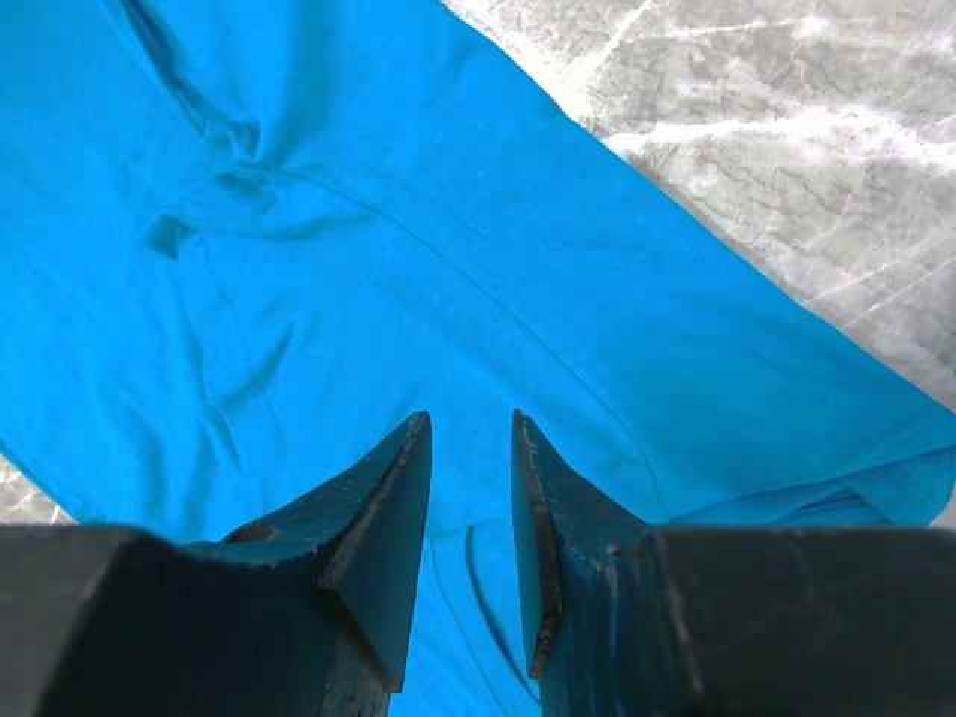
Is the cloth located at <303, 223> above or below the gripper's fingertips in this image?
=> Above
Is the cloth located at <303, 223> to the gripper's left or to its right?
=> Left
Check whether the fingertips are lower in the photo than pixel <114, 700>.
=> Nope
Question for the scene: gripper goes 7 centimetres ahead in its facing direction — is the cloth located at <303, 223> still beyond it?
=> Yep
